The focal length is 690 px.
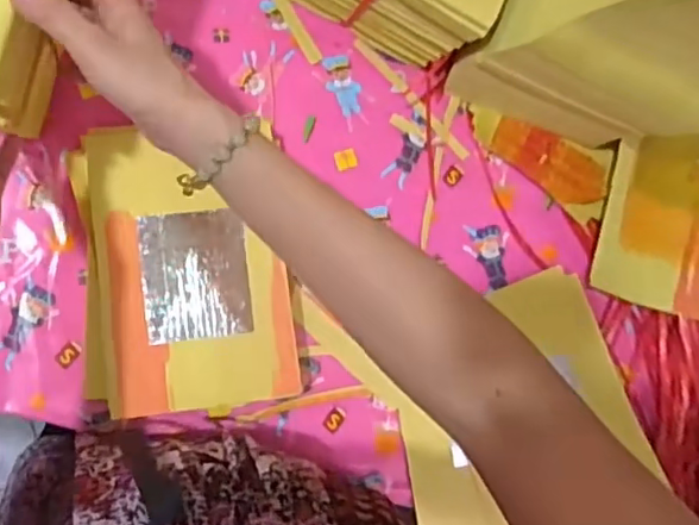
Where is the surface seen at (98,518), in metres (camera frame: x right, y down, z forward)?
(-0.161, 0.161, 0.432)

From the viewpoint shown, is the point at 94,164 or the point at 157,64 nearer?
the point at 157,64

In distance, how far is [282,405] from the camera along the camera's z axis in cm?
64.1

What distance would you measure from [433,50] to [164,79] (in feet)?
1.10

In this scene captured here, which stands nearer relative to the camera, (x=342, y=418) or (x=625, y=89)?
(x=625, y=89)

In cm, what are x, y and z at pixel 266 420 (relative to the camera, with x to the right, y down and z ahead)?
(-7.9, 13.9, 63.2)

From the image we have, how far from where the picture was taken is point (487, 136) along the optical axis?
70.7 centimetres

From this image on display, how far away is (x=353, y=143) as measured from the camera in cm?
67.0

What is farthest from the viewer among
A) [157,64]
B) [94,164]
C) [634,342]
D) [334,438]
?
[634,342]

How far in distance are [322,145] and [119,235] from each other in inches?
8.50

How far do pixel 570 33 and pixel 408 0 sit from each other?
126 mm

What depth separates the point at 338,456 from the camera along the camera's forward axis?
65.9cm

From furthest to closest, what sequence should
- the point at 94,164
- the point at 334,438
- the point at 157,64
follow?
the point at 334,438 > the point at 94,164 > the point at 157,64

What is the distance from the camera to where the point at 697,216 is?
2.448 ft

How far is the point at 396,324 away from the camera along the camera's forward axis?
37.0cm

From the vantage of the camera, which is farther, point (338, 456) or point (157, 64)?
point (338, 456)

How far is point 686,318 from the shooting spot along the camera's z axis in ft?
2.44

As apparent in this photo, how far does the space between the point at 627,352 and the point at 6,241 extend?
0.59 metres

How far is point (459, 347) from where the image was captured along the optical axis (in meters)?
0.37

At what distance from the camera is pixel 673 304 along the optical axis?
74.1 centimetres

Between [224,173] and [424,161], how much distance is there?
0.35 m

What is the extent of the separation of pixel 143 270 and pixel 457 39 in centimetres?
33.1

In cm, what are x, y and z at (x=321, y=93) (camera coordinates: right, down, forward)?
(-3.1, -16.4, 66.3)
